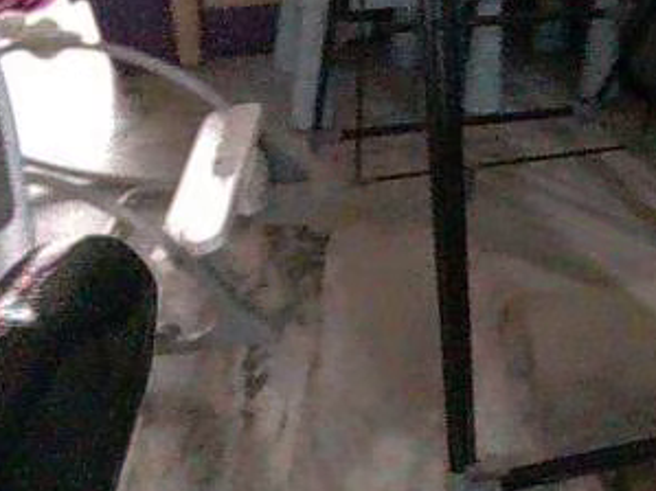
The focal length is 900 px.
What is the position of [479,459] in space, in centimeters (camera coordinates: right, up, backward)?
(17.9, -25.1, -104.4)

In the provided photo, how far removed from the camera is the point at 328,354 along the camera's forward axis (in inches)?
46.49

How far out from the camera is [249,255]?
1336 millimetres

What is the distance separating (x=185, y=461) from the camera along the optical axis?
3.433ft

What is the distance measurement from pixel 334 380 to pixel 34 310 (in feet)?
3.540

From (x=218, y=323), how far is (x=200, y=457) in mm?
166

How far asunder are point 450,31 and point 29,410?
79.5cm

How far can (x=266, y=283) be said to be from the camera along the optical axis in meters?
1.288

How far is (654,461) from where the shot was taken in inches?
41.20

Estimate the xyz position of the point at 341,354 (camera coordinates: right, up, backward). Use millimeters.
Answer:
(19, -143, -1184)

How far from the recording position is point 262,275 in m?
1.301

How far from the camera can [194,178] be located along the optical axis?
3.935 ft

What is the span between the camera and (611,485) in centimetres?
102.2

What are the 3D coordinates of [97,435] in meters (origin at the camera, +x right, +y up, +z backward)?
(-0.021, -0.017, -0.083)

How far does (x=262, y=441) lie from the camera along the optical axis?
3.512 feet
